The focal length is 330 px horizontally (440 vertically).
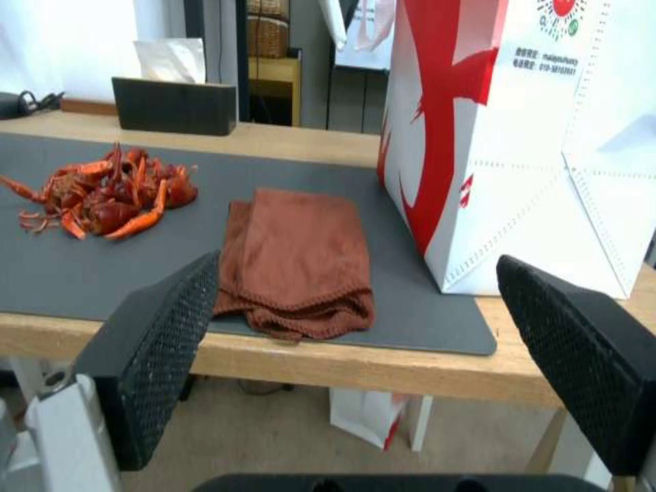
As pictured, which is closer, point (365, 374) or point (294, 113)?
point (365, 374)

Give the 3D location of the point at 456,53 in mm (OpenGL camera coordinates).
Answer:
(109, 125, -283)

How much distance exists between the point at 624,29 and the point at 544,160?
0.281ft

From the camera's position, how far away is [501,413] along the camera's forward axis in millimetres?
1319

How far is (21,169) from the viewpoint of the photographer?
1.565ft

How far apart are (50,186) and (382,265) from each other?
370mm

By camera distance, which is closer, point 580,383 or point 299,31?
point 580,383

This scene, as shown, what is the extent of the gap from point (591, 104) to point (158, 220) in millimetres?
423

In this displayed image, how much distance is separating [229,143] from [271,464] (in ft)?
2.811

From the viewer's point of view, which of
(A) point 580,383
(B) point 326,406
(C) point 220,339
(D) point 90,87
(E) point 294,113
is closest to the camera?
(A) point 580,383

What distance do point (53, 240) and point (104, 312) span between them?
135 mm

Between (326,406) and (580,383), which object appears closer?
(580,383)

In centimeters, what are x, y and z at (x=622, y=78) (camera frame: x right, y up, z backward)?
(23.5, 10.2, -26.5)

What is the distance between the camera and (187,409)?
4.252ft

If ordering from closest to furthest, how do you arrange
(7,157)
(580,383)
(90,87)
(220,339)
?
(580,383), (220,339), (7,157), (90,87)

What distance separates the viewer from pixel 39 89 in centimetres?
82.1

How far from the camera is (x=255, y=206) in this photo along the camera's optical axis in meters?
0.370

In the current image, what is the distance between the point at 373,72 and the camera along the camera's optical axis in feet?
8.073

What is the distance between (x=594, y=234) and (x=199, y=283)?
14.11 inches

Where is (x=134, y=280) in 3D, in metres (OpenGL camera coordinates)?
(-0.171, -0.021, -0.292)

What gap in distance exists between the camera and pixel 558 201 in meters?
0.296

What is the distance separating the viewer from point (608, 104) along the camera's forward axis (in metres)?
0.271

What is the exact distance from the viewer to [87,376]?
2.73 inches
